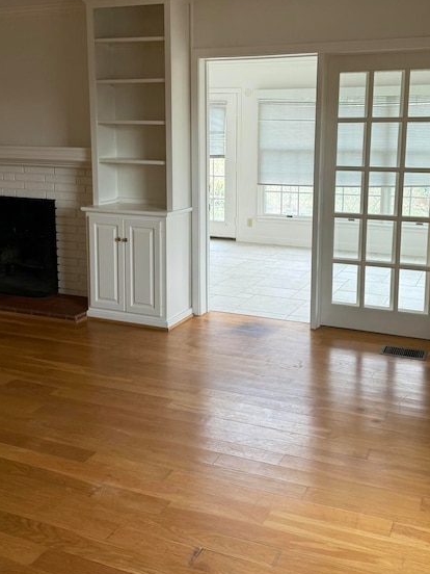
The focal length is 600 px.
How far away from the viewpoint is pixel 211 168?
8415 mm

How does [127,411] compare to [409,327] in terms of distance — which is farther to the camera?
[409,327]

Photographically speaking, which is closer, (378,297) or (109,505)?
(109,505)

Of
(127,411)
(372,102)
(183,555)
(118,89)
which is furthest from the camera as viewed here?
(118,89)

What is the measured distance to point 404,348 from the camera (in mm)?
4103

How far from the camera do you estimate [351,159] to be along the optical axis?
4196 millimetres

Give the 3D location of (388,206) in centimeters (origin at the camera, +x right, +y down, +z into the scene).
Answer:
(122, -56, 414)

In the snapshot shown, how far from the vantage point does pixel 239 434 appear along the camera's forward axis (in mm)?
3032

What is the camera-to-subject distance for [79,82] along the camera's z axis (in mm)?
4879

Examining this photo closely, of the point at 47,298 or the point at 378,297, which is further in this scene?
the point at 47,298

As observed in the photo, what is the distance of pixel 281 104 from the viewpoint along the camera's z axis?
7.65 metres

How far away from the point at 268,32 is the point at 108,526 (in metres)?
3.31

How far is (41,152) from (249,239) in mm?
3810

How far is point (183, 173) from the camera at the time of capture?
4.60m

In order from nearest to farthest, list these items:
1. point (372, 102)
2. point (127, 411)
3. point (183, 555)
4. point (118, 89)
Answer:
point (183, 555), point (127, 411), point (372, 102), point (118, 89)

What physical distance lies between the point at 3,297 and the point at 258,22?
3061mm

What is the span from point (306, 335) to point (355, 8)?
230cm

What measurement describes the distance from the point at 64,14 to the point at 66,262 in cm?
204

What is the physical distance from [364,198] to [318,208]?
338 millimetres

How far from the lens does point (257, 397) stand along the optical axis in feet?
11.2

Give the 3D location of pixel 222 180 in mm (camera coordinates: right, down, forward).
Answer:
(110, -1485, 8320)

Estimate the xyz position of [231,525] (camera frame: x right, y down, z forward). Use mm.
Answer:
(64, 892, 2366)

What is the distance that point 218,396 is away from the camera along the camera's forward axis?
136 inches
